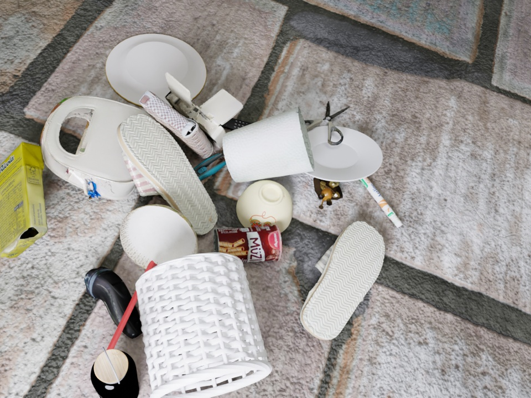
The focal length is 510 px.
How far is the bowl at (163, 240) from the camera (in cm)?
93.0
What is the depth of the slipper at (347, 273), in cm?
98.4
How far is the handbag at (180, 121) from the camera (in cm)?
100.9
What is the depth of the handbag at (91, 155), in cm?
98.8
